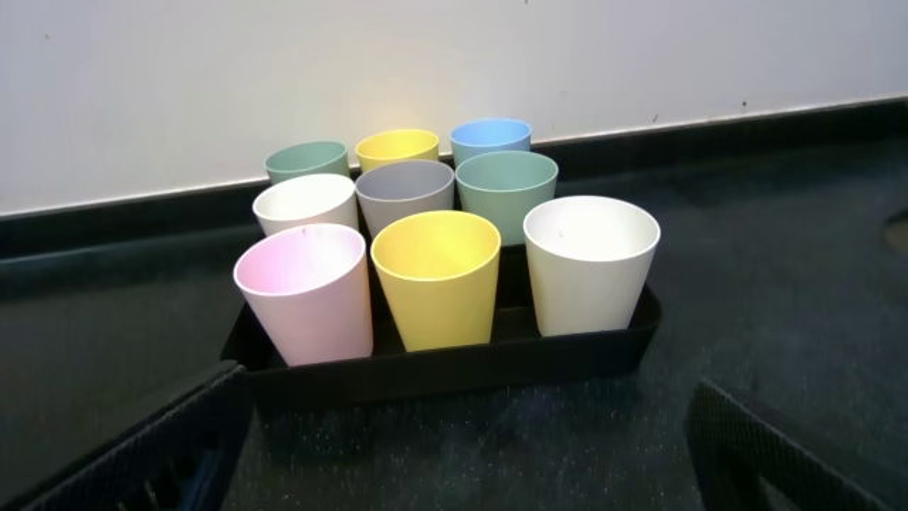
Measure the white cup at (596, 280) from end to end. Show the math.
Physical size ≈ 8.2 cm
Edge pixels: (588, 196), (602, 330)
Size in pixels = sqrt((602 - 588)^2 + (330 - 196)^2) = 135 px
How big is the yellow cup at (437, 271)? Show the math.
Physical size ≈ 8.3 cm
Edge pixels: (431, 211), (446, 345)
Size in pixels = sqrt((446 - 431)^2 + (345 - 211)^2) = 135 px
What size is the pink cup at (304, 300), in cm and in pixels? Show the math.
Physical size ≈ 8.3 cm
Edge pixels: (296, 227), (311, 363)
Size in pixels = sqrt((311 - 296)^2 + (363 - 227)^2) = 137 px
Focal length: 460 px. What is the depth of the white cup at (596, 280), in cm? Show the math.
Distance from the camera = focal length * physical size / size in pixels = 460 * 8.2 / 135 = 27.9 cm
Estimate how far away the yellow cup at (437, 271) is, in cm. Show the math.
Distance from the camera = focal length * physical size / size in pixels = 460 * 8.3 / 135 = 28.3 cm
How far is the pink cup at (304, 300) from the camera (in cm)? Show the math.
Distance from the camera = focal length * physical size / size in pixels = 460 * 8.3 / 137 = 27.9 cm
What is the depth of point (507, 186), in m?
0.372
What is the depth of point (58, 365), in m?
0.336
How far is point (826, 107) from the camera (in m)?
0.508
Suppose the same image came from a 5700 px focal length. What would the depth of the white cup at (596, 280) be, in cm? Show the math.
Distance from the camera = focal length * physical size / size in pixels = 5700 * 8.2 / 135 = 346.2 cm
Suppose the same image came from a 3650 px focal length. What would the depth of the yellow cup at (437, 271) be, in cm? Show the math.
Distance from the camera = focal length * physical size / size in pixels = 3650 * 8.3 / 135 = 224.4 cm
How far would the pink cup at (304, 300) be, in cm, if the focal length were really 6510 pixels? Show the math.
Distance from the camera = focal length * physical size / size in pixels = 6510 * 8.3 / 137 = 394.4 cm
